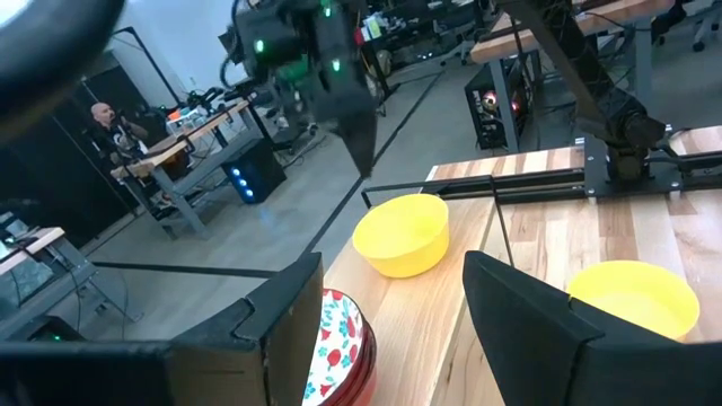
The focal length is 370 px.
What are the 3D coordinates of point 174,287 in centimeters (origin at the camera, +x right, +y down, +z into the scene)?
(-147.7, 63.0, 283.7)

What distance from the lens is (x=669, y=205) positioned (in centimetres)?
54.1

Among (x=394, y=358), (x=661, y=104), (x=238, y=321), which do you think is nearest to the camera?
(x=238, y=321)

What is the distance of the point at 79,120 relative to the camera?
3774 millimetres

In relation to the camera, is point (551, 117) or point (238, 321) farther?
point (551, 117)

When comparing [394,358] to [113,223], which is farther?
[113,223]

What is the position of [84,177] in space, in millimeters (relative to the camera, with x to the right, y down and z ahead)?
(-3188, -329, 4126)

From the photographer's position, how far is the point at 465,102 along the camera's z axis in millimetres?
3586

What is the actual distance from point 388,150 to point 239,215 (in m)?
1.538

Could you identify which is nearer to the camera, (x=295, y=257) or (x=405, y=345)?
(x=405, y=345)

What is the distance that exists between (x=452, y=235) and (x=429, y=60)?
5.154m

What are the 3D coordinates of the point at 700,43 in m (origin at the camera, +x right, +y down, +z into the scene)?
(2.485, -1.204, 2.675)

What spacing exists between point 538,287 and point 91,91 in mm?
4573

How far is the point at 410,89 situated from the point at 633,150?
14.516ft

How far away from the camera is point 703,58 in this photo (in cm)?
249.4

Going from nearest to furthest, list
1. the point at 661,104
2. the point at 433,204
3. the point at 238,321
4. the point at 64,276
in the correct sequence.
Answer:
the point at 238,321 < the point at 433,204 < the point at 661,104 < the point at 64,276

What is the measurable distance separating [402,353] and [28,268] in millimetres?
3232

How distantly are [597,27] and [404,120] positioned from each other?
2.477 metres

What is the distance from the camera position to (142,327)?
2.514 m

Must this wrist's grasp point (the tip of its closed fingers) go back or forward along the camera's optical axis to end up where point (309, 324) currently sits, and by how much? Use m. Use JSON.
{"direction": "back", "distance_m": 0.021}

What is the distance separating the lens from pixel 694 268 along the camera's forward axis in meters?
0.448

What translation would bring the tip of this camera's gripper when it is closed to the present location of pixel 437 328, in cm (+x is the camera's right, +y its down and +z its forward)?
(6.0, 9.8, 23.8)

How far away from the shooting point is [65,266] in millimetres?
2545

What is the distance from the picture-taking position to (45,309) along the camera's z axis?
7.829ft

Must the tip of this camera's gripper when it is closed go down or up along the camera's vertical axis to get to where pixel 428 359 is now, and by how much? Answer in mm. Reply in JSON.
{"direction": "down", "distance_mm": 117}

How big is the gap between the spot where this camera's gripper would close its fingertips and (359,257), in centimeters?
38.8

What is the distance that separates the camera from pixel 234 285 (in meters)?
2.504
